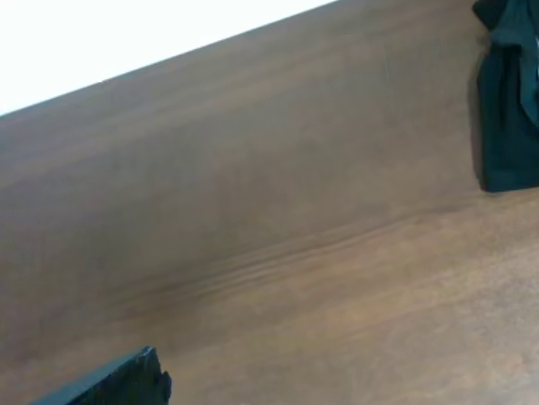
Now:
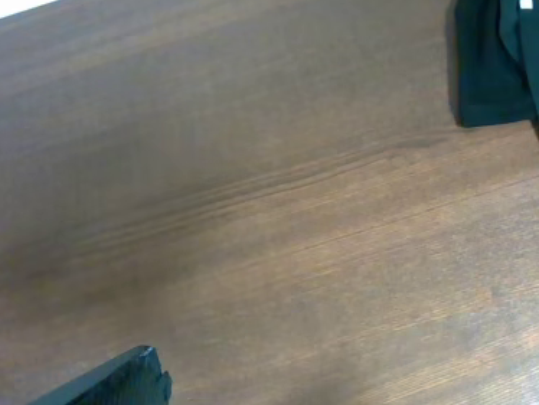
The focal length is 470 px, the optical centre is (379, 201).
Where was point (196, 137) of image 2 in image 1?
[232, 204]
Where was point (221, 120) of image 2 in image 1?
[255, 187]
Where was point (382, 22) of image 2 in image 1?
[407, 93]
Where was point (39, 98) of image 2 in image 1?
[87, 168]
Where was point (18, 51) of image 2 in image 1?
[70, 124]
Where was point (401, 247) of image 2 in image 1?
[430, 311]
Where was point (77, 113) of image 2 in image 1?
[121, 181]
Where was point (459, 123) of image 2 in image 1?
[483, 188]
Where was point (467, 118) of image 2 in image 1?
[492, 184]
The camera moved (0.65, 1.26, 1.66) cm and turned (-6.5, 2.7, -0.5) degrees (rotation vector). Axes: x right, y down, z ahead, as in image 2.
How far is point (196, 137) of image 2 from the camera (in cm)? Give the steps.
Match in image 1: (232, 204)
Lens distortion: small
With the camera's turn undone = (232, 204) rotated by (6.5, -2.7, 0.5) degrees = (207, 149)
Parallax in y = 149 - 137 = 12 px
Pixels from centre = 149 - 201 = -52 px
Depth = (focal length * move down - pixels from centre * move ahead) / parallax = (470 * 1.26 - (-52) * 1.66) / 12 = (592.2 - (-86.32)) / 12 = 678.52 / 12 = 56.5 cm
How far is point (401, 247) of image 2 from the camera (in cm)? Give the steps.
Match in image 1: (430, 311)
Lens distortion: small
With the camera's turn undone = (430, 311) rotated by (6.5, -2.7, 0.5) degrees = (406, 256)
Parallax in y = 256 - 247 = 9 px, too small to triangulate
Depth ≈ 49.0 cm
